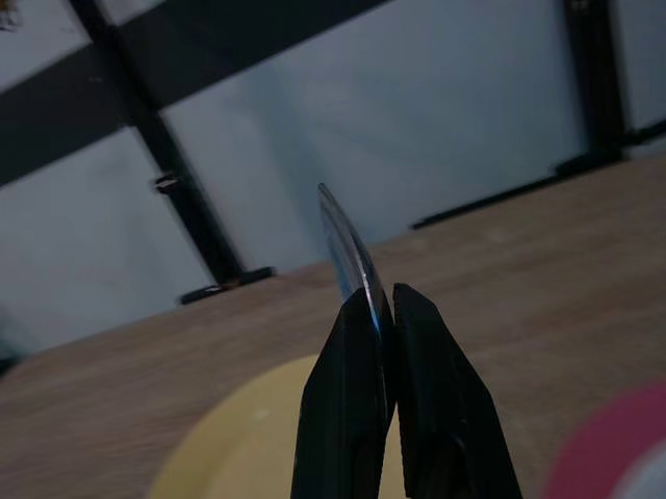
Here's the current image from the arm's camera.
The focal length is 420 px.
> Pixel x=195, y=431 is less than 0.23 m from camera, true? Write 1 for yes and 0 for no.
0
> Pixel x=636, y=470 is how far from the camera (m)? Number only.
0.17
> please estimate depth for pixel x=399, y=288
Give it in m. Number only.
0.09
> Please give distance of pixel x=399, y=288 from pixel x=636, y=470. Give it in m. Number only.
0.16
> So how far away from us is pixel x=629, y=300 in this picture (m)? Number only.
0.28
